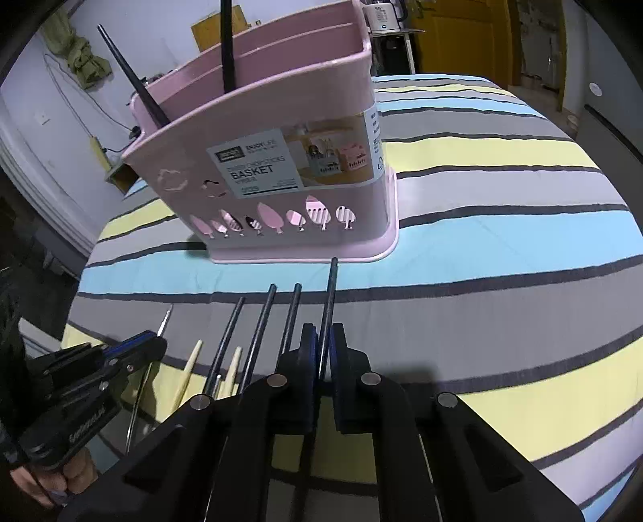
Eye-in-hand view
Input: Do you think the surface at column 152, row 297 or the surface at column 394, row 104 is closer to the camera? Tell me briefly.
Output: Going with the surface at column 152, row 297.
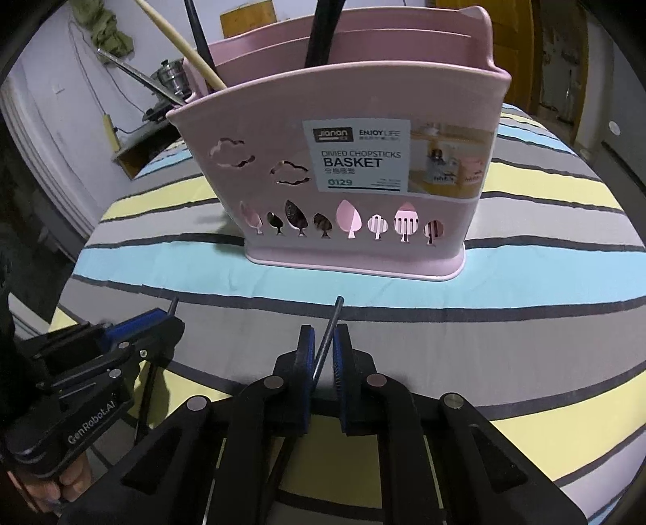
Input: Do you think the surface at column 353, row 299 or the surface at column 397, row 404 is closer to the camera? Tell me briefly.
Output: Going with the surface at column 397, row 404.
